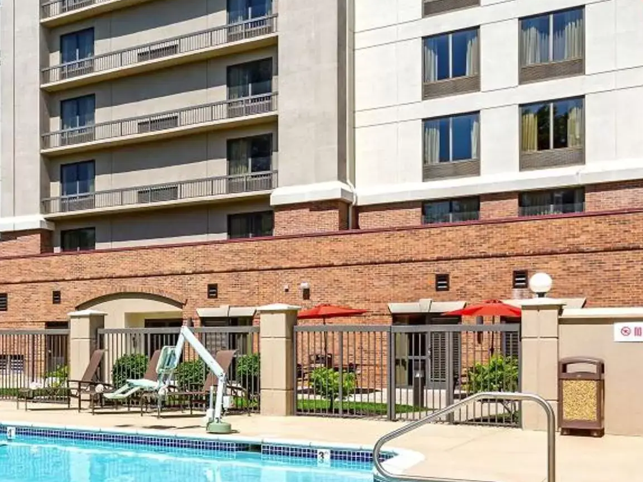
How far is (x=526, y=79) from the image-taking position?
81.4ft

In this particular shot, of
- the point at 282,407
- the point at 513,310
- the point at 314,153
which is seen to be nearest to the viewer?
the point at 282,407

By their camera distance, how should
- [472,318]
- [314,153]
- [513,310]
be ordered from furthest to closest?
[314,153]
[472,318]
[513,310]

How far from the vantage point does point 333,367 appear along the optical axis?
64.5 ft

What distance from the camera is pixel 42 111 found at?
99.1 feet

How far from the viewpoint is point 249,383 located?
16.0 meters

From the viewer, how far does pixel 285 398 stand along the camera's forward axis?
13.6 m

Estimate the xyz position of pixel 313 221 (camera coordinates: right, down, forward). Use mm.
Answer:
(-393, -526, 24573)

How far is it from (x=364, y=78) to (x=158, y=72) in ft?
27.0

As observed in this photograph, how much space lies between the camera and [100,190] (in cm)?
2938

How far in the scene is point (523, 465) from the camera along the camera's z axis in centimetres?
853

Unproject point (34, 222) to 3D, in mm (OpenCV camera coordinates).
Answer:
(-11776, -744, 29201)

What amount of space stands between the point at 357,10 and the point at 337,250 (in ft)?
29.7

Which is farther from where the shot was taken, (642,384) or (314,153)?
(314,153)

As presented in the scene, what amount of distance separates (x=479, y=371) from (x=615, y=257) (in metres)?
7.18

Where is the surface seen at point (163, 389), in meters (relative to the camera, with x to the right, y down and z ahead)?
(-2.99, 2.80, 13.41)

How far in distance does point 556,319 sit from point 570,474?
432 centimetres

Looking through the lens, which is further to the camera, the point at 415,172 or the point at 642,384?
the point at 415,172

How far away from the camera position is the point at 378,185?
84.8 ft

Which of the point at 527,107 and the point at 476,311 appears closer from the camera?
the point at 476,311

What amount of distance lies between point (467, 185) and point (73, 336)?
45.7 ft

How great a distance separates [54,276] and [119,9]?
36.1ft

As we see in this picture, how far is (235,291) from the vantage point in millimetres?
23402
